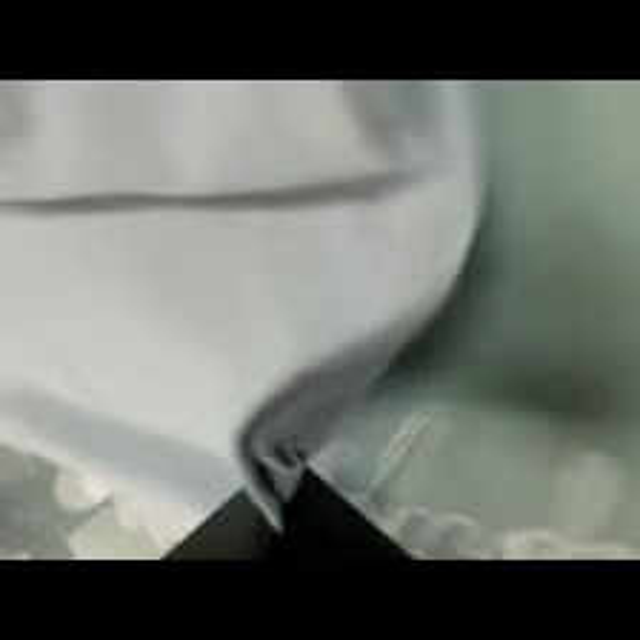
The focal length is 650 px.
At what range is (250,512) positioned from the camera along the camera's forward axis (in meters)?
0.16

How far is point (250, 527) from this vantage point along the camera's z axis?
0.15 meters

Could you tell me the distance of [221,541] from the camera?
0.14 m

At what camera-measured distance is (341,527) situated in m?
0.15

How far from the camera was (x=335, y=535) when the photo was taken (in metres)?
0.14
